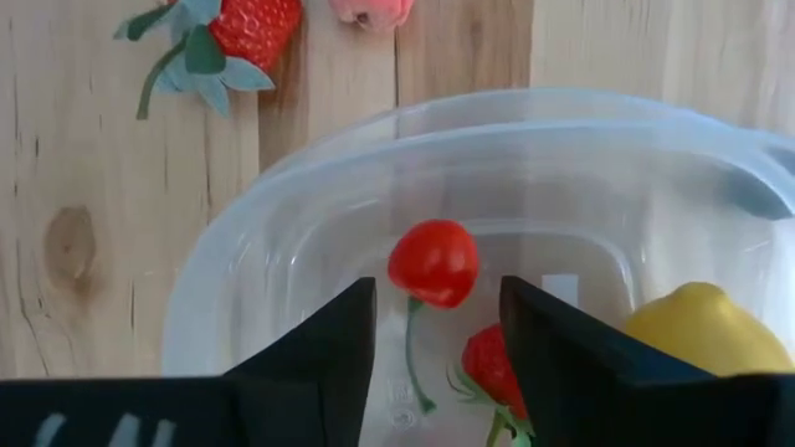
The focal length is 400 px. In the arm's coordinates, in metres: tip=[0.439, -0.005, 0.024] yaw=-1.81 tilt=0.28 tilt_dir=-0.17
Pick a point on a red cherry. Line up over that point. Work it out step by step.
Red cherry: pixel (432, 262)
Going straight down, the gripper lands at: (437, 283)
Error right in the image ~ -0.002 m
Error up in the image ~ 0.007 m
Image right, in the arm's axes = (cos(yaw), sin(yaw)) = (cos(-1.81), sin(-1.81)) = (-0.237, -0.972)
Image up, in the arm's axes = (-sin(yaw), cos(yaw)) = (0.972, -0.237)
Move = error right * image right + error up * image up = -0.002 * (-0.237, -0.972) + 0.007 * (0.972, -0.237) = (0.007, 0.000) m
New position = tip + move = (0.439, -0.005) + (0.007, 0.000) = (0.446, -0.005) m
Distance to move = sqrt(0.007**2 + 0.000**2) = 0.007 m
Already lined up (within 0.02 m)? 0.007 < 0.02, so yes
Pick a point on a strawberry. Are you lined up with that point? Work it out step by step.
Strawberry: pixel (490, 365)
Going straight down, the gripper lands at: (437, 283)
Error right in the image ~ 0.018 m
Error up in the image ~ -0.028 m
Image right, in the arm's axes = (cos(yaw), sin(yaw)) = (cos(-1.81), sin(-1.81)) = (-0.237, -0.972)
Image up, in the arm's axes = (-sin(yaw), cos(yaw)) = (0.972, -0.237)
Move = error right * image right + error up * image up = 0.018 * (-0.237, -0.972) + (-0.028) * (0.972, -0.237) = (-0.031, -0.011) m
New position = tip + move = (0.439, -0.005) + (-0.031, -0.011) = (0.408, -0.016) m
Distance to move = sqrt((-0.031)**2 + (-0.011)**2) = 0.033 m
Lined up (within 0.02 m)? 0.033 >= 0.02, so no
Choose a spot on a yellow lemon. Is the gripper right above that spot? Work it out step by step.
Yellow lemon: pixel (696, 329)
Going straight down, the gripper lands at: (437, 283)
Error right in the image ~ 0.059 m
Error up in the image ~ -0.004 m
Image right, in the arm's axes = (cos(yaw), sin(yaw)) = (cos(-1.81), sin(-1.81)) = (-0.237, -0.972)
Image up, in the arm's axes = (-sin(yaw), cos(yaw)) = (0.972, -0.237)
Move = error right * image right + error up * image up = 0.059 * (-0.237, -0.972) + (-0.004) * (0.972, -0.237) = (-0.018, -0.056) m
New position = tip + move = (0.439, -0.005) + (-0.018, -0.056) = (0.421, -0.061) m
Distance to move = sqrt((-0.018)**2 + (-0.056)**2) = 0.059 m
Lined up (within 0.02 m)? 0.059 >= 0.02, so no
